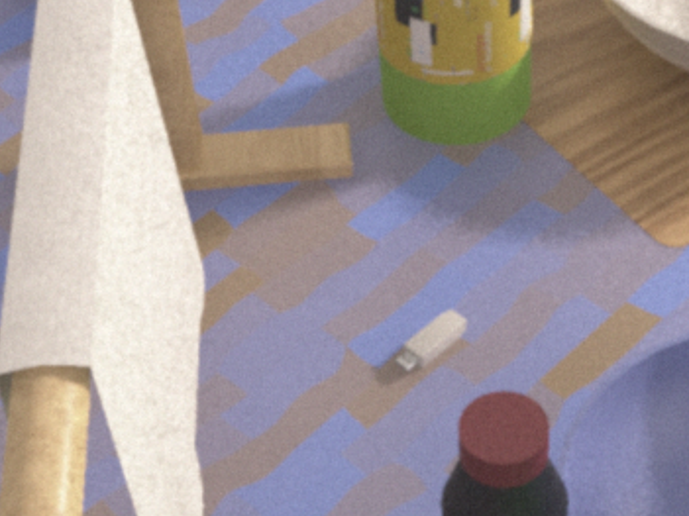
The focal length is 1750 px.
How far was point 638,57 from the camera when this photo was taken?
89.8 cm

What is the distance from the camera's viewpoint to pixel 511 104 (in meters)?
0.857

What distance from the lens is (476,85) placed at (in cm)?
83.5

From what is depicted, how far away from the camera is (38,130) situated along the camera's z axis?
0.526 meters

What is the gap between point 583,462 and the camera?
68.6cm

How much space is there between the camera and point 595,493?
2.254ft

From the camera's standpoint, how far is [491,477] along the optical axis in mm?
567
